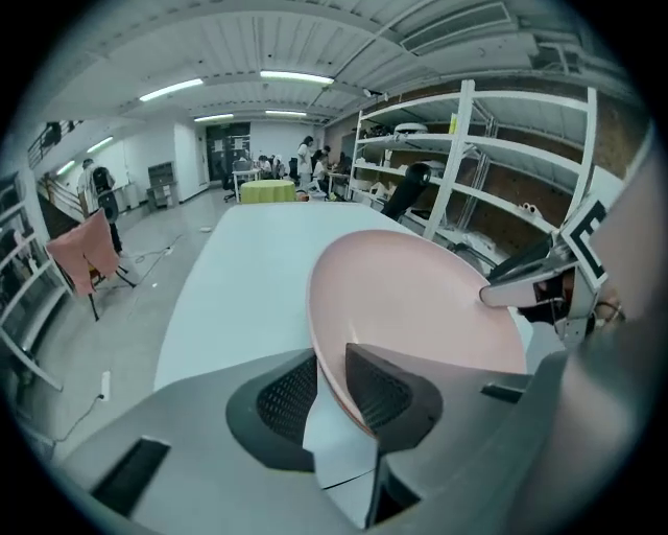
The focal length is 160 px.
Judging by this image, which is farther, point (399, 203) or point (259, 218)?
point (399, 203)

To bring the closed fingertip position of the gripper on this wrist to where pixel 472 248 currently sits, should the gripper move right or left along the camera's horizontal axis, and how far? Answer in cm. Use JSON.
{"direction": "right", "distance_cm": 100.1}

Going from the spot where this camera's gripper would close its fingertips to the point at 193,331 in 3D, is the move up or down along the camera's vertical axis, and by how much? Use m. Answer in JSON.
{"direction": "down", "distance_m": 0.028}

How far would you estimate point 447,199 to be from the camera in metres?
1.168

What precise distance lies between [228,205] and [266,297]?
14.071 ft

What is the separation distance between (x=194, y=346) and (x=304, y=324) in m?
0.137

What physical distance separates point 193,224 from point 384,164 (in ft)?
11.157

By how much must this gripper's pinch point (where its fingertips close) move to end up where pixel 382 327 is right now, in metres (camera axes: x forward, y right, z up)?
(0.079, 0.055, -0.024)

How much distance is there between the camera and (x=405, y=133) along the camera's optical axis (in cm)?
148.0

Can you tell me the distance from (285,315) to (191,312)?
0.136m

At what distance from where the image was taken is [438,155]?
1.633 meters

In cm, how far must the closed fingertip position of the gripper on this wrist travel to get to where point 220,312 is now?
17.4

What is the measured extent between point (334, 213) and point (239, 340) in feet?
1.669

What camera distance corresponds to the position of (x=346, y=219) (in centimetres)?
51.8

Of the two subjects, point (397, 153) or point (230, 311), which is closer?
point (230, 311)

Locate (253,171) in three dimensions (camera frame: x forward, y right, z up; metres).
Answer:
(3.140, -1.869, 2.231)

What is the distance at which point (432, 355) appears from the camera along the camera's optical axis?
0.169m

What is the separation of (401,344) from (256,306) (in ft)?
0.644

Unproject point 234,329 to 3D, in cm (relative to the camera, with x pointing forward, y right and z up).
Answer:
(16.7, -12.0, -7.6)

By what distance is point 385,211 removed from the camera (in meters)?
1.357

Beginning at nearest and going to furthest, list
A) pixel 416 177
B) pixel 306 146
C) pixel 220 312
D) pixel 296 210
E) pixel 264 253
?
1. pixel 220 312
2. pixel 264 253
3. pixel 296 210
4. pixel 416 177
5. pixel 306 146

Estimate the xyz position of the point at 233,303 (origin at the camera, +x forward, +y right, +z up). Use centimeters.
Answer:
(19.8, -14.0, -5.1)

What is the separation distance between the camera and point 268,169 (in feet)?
14.986

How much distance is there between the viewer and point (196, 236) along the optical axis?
1968 mm

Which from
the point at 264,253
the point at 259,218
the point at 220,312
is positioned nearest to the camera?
the point at 220,312

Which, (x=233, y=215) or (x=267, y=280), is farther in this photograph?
(x=233, y=215)

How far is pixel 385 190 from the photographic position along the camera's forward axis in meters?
2.083
